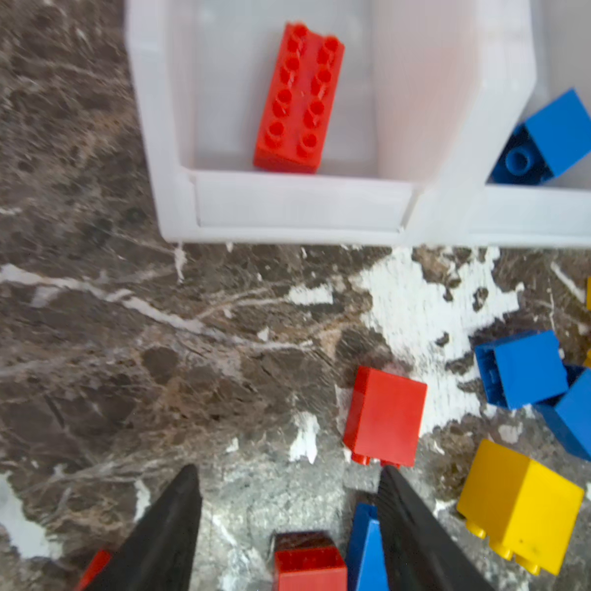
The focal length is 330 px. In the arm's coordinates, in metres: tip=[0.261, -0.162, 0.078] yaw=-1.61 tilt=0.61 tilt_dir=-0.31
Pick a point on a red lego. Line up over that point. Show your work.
Red lego: pixel (385, 413)
Spot straight below the gripper: (257, 423)
Offset right in the image ≈ 0.061 m
Offset up in the image ≈ 0.004 m
Image right, in the arm's axes = (cos(yaw), sin(yaw)) = (cos(-1.61), sin(-1.61)) = (-0.039, -0.999)
Image up, in the arm's axes = (-sin(yaw), cos(yaw)) = (0.999, -0.039)
Move = offset right · image right + offset up · image up = 0.061 · (-0.039, -0.999) + 0.004 · (0.999, -0.039) = (0.002, -0.061) m
Goal = tip + move = (0.261, -0.162) + (0.002, -0.061) = (0.263, -0.223) m
Distance to move = √(0.002² + (-0.061)²) = 0.061 m
Lined up already (within 0.02 m)? 0.061 ≥ 0.02, so no
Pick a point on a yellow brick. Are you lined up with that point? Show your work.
Yellow brick: pixel (520, 503)
Spot straight below the gripper: (257, 423)
Offset right in the image ≈ 0.117 m
Offset up in the image ≈ -0.032 m
Image right, in the arm's axes = (cos(yaw), sin(yaw)) = (cos(-1.61), sin(-1.61)) = (-0.039, -0.999)
Image up, in the arm's axes = (-sin(yaw), cos(yaw)) = (0.999, -0.039)
Move = offset right · image right + offset up · image up = 0.117 · (-0.039, -0.999) + (-0.032) · (0.999, -0.039) = (-0.037, -0.116) m
Goal = tip + move = (0.261, -0.162) + (-0.037, -0.116) = (0.224, -0.278) m
Distance to move = √((-0.037)² + (-0.116)²) = 0.122 m
Lined up (within 0.02 m)? 0.122 ≥ 0.02, so no
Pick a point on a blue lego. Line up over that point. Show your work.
Blue lego: pixel (586, 419)
Spot straight below the gripper: (257, 423)
Offset right in the image ≈ 0.177 m
Offset up in the image ≈ -0.004 m
Image right, in the arm's axes = (cos(yaw), sin(yaw)) = (cos(-1.61), sin(-1.61)) = (-0.039, -0.999)
Image up, in the arm's axes = (-sin(yaw), cos(yaw)) = (0.999, -0.039)
Move = offset right · image right + offset up · image up = 0.177 · (-0.039, -0.999) + (-0.004) · (0.999, -0.039) = (-0.011, -0.177) m
Goal = tip + move = (0.261, -0.162) + (-0.011, -0.177) = (0.250, -0.339) m
Distance to move = √((-0.011)² + (-0.177)²) = 0.177 m
Lined up already (within 0.02 m)? 0.177 ≥ 0.02, so no
